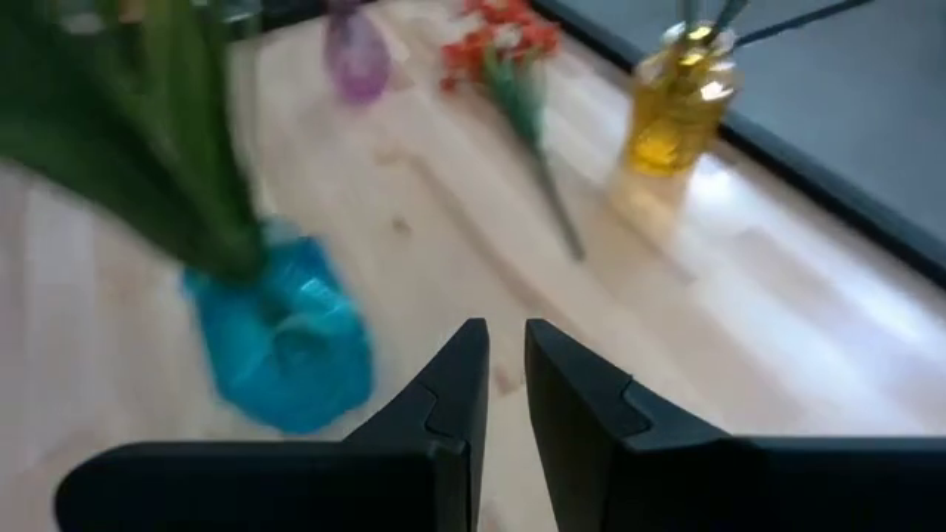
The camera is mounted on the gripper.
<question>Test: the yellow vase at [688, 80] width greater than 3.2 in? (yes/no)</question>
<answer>no</answer>
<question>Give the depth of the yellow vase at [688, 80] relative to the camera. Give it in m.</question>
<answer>0.327 m</answer>
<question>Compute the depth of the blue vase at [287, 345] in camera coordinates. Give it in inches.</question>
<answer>7.9 in</answer>
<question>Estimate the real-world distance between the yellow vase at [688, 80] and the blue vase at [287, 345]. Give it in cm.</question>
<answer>30.4 cm</answer>
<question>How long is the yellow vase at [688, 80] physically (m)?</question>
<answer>0.104 m</answer>
